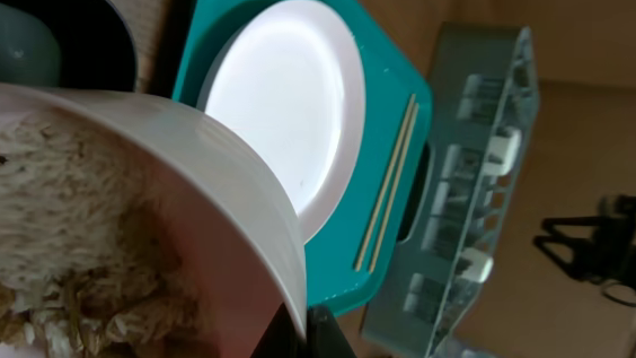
### What is the distance between the camera and the surface at column 588, row 204? A rough figure will do.
Roughly 100 centimeters.

### Find the distance between the surface at column 485, row 63 and the camera. A rough figure will do.
Roughly 51 centimeters.

### camera to the surface at column 164, row 314 distance pls
A rough figure will do.
Roughly 12 centimeters.

### Using depth, how far is the surface at column 588, row 204 from the surface at column 634, row 26? A rough figure will do.
Roughly 48 centimeters.

### Which one's further back, the surface at column 634, row 26 or the surface at column 123, row 260?
The surface at column 634, row 26.

